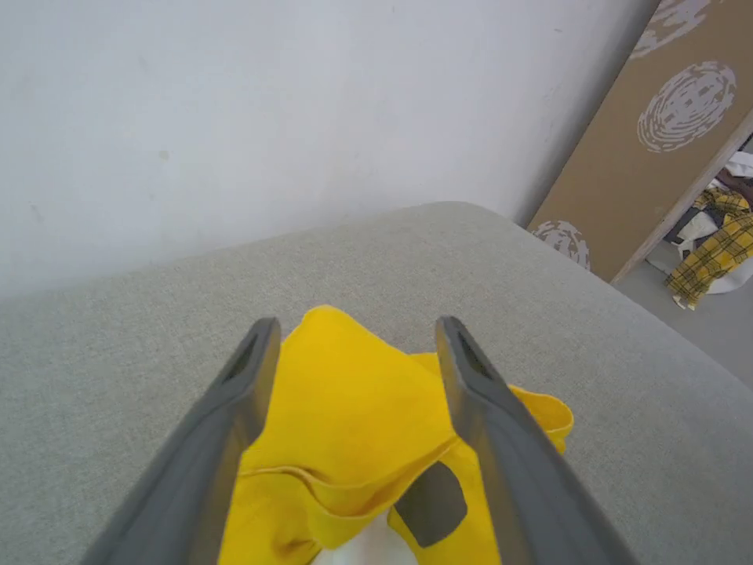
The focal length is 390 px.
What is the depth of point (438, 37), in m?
0.472
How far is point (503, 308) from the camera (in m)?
0.387
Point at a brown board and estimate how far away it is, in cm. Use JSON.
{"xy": [680, 126], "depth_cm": 71.3}
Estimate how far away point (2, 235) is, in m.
0.357
